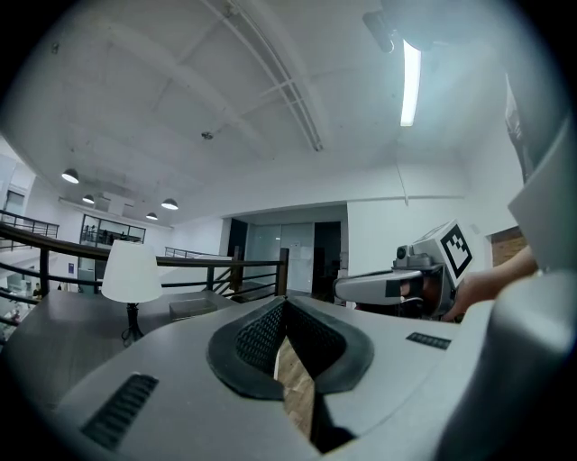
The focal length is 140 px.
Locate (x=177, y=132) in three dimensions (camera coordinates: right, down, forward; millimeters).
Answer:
(-2618, -2350, 2299)

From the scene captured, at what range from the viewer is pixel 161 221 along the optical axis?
5.377 metres

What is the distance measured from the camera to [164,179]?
3828 mm

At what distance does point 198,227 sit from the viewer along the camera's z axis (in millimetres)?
4896

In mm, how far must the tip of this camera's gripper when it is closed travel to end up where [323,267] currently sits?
4748

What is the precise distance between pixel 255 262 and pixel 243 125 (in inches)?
107.92

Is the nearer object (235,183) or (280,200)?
(280,200)

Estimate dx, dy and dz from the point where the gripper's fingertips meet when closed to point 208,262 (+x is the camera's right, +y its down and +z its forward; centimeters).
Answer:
(-81.7, 27.9, 117.4)

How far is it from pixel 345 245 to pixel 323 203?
2122 millimetres

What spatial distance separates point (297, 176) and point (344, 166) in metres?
1.067

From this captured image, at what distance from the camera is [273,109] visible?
6.654 ft

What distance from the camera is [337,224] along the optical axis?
4.555m

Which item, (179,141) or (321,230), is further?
(321,230)

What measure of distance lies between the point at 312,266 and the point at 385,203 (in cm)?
313.5

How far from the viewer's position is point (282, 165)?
3.221 m

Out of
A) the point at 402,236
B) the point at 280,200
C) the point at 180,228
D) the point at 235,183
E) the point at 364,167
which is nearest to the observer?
the point at 402,236

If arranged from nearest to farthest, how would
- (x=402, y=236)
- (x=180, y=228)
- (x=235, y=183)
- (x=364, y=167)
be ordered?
(x=402, y=236) < (x=364, y=167) < (x=235, y=183) < (x=180, y=228)

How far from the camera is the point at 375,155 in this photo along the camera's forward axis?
229.1 centimetres

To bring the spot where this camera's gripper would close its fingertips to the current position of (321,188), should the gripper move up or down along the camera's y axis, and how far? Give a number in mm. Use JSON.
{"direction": "up", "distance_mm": 915}

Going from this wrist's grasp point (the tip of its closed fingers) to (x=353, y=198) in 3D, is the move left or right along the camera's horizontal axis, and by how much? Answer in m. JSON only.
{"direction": "right", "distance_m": 1.242}

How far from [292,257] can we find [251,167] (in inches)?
132.43

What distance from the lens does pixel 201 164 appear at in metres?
3.601

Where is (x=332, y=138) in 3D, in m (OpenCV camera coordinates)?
(0.968, -1.972, 2.488)

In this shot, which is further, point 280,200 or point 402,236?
point 280,200

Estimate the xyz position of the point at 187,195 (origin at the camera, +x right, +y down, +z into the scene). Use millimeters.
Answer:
(-4465, -1568, 5221)

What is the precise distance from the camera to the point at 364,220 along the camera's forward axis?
7.384 feet

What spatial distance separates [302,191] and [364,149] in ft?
5.441
